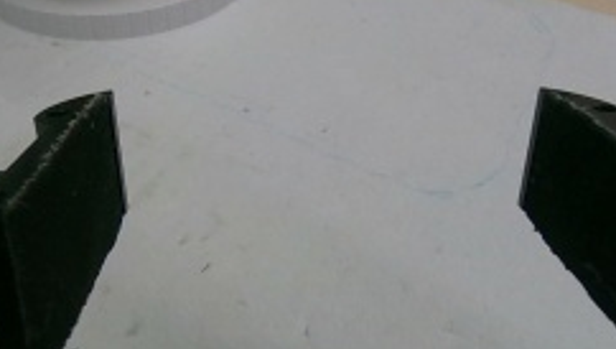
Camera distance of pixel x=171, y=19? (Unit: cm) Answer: around 29.7cm
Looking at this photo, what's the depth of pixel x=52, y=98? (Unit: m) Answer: around 0.250m
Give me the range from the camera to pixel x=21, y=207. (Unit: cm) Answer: around 7.2cm
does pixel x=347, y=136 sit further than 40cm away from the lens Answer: nope
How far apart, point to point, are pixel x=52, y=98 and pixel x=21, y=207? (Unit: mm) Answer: around 200mm
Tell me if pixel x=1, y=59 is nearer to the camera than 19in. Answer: yep
